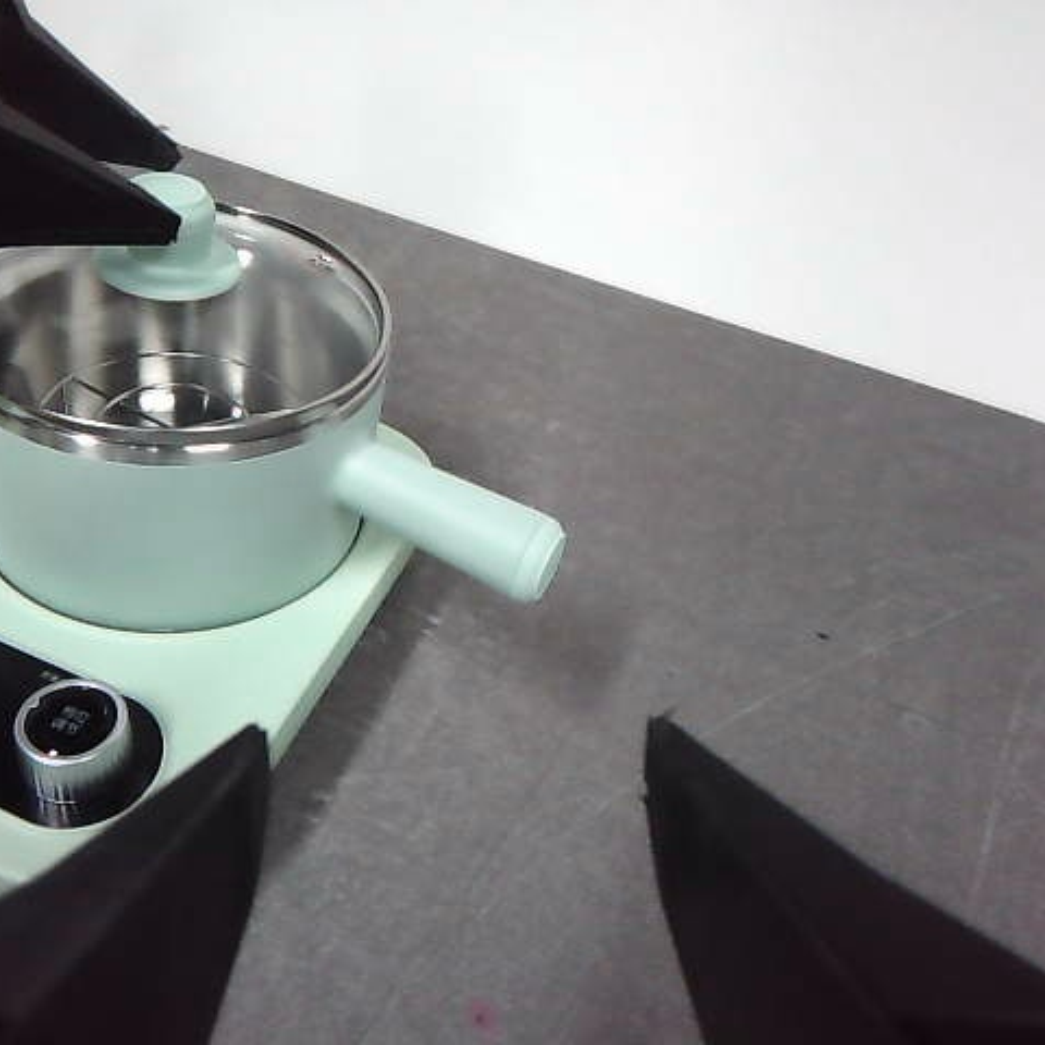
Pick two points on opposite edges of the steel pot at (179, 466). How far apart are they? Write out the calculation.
Real size: about 15.7 cm
Edges: (226, 207), (261, 613)
Apparent size = sqrt((261 - 226)^2 + (613 - 207)^2) = 408 px
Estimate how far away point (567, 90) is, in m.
0.677
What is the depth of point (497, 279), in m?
0.710
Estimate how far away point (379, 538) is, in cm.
41.0
